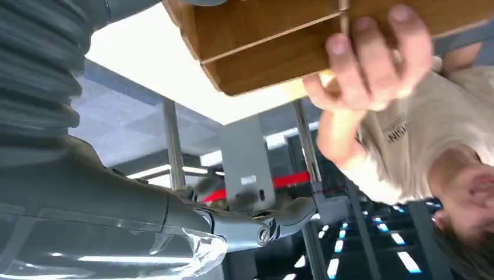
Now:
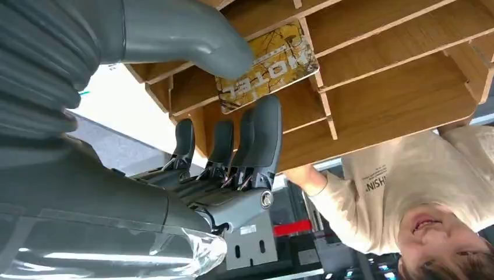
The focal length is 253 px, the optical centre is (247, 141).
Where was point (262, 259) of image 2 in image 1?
[261, 206]
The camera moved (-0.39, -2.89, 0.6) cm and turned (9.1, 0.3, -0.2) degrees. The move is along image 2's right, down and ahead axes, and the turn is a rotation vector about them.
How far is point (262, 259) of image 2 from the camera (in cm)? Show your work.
Match in image 1: (261, 206)
Lens distortion: small
With the camera's turn undone = (261, 206) rotated by (-9.1, -0.3, 0.2) degrees = (260, 251)
Shift in y = 251 - 259 = -8 px, too small to triangulate
Depth ~ 97.4 cm
